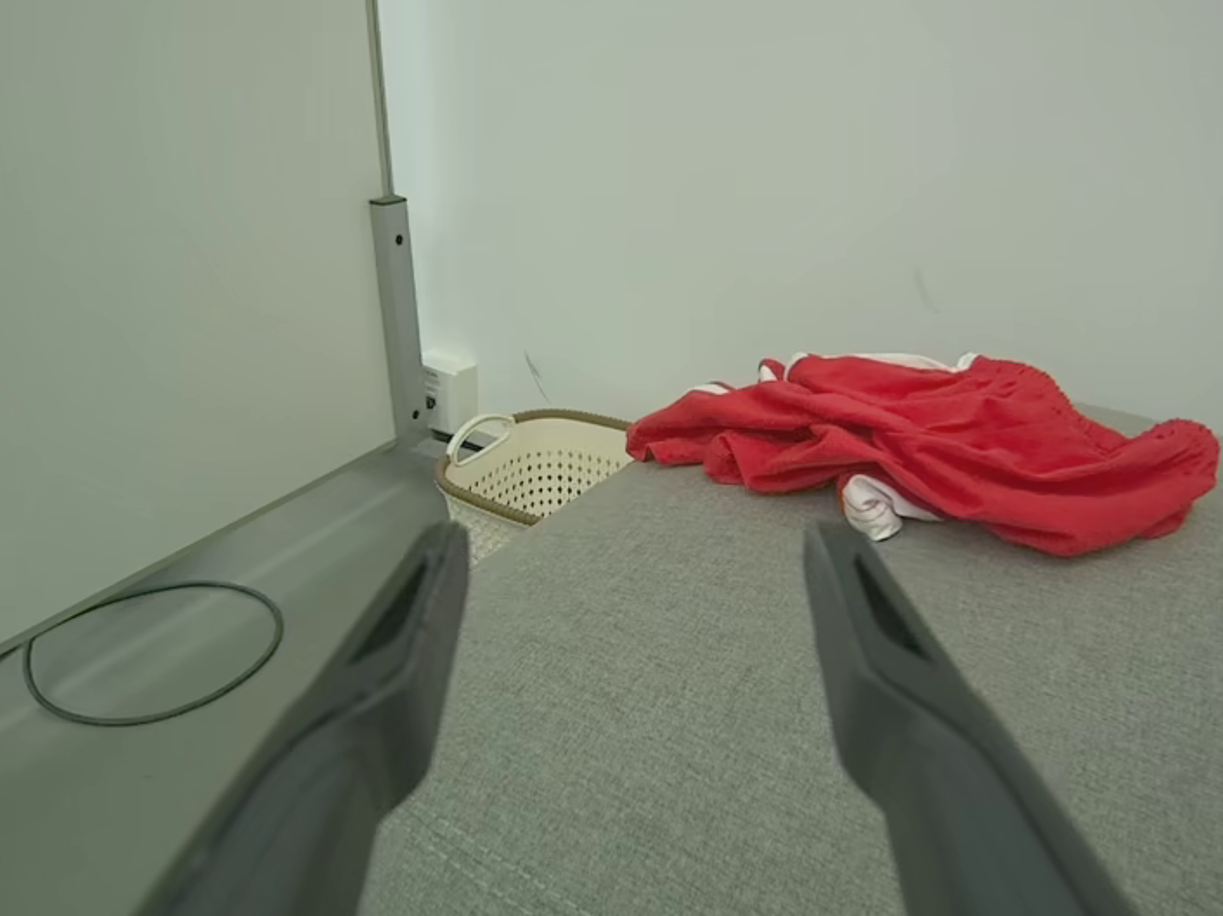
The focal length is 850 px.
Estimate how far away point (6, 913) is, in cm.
56.4
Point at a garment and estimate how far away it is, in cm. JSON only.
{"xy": [939, 444], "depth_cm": 36.0}
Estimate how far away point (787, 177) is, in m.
0.766
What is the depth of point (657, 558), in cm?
38.0
